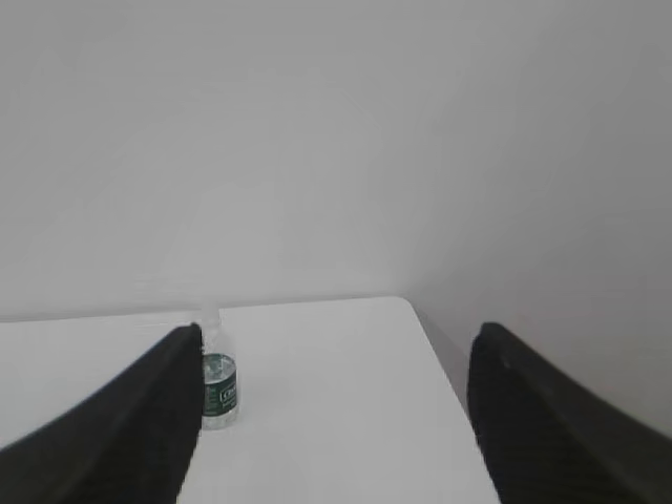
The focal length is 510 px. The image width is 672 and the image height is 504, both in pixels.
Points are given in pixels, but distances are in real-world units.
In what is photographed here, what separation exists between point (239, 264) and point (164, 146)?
19.8 cm

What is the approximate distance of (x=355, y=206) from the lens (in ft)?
2.362

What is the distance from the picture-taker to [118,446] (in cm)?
7.7

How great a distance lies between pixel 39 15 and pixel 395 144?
426 millimetres

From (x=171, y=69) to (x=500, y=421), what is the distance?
1.910 ft

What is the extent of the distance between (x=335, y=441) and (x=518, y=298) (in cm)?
38.3

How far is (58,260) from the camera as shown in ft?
2.271

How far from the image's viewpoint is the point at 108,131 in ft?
2.021

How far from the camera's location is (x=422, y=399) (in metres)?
0.628

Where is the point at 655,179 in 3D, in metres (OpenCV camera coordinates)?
(0.402, -0.068, 0.659)

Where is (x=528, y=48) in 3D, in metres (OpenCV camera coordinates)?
(0.227, -0.220, 0.620)

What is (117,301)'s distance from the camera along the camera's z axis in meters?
0.744

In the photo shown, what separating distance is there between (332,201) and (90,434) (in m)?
0.639

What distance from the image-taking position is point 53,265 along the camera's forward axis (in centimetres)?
69.4

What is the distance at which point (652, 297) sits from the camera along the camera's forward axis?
0.725 m

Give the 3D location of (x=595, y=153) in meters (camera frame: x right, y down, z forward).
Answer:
(0.330, -0.101, 0.665)

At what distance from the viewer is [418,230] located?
2.463 ft

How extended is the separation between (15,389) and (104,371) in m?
0.097
